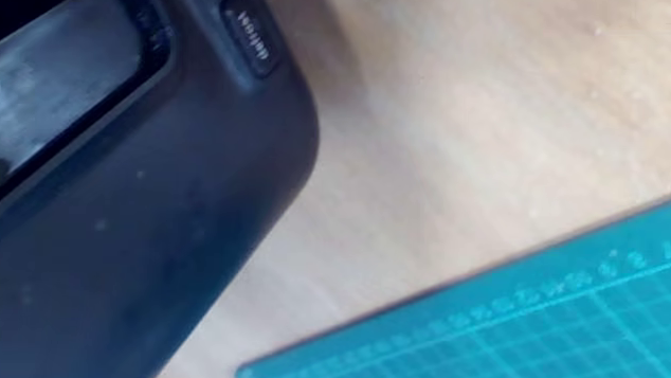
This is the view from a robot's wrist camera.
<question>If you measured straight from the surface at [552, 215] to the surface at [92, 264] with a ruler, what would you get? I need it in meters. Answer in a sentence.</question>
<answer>Measured in 3D, the distance from the surface at [552, 215] to the surface at [92, 264] is 0.187 m.</answer>
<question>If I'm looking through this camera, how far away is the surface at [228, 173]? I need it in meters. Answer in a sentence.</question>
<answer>From where the picture was taken, the surface at [228, 173] is about 0.260 m away.</answer>
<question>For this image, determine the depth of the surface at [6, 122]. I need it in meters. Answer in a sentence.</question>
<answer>Seen from the camera, the surface at [6, 122] lies at a depth of 0.198 m.</answer>
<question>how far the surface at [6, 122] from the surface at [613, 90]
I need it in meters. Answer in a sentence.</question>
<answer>The distance separating the surface at [6, 122] and the surface at [613, 90] is roughly 0.196 m.</answer>
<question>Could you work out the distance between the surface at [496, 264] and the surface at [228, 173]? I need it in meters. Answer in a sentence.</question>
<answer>The direct distance between the surface at [496, 264] and the surface at [228, 173] works out to 0.149 m.</answer>
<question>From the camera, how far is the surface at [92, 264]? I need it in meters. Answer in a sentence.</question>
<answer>Looking through the camera, the surface at [92, 264] is about 0.215 m away.</answer>
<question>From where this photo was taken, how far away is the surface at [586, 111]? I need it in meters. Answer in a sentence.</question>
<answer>In this image, the depth of the surface at [586, 111] is roughly 0.287 m.</answer>
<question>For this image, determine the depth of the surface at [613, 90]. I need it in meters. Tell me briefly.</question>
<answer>The camera depth at the surface at [613, 90] is 0.277 m.</answer>
